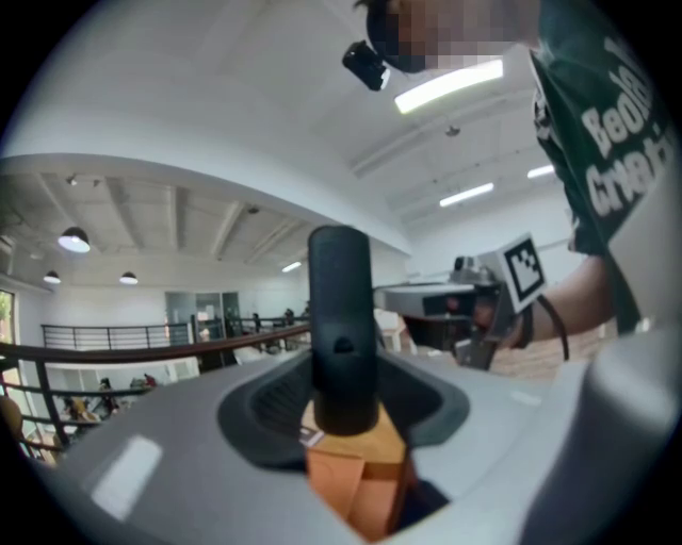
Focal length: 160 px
(1) Report the depth value at the surface at x=205, y=274. Give it in centimeters. Answer in a sentence.
Solution: In camera coordinates, the surface at x=205, y=274 has a depth of 502 centimeters.
(2) What's the depth to the surface at x=322, y=257? Give it in centimeters. Answer in a sentence.
Solution: The surface at x=322, y=257 sits 11 centimeters from the camera.
(3) Out of the surface at x=431, y=146 and the surface at x=324, y=282, which is closer in? Answer in a sentence.
Solution: The nearer to the camera, of the surface at x=431, y=146 and the surface at x=324, y=282, is the surface at x=324, y=282.
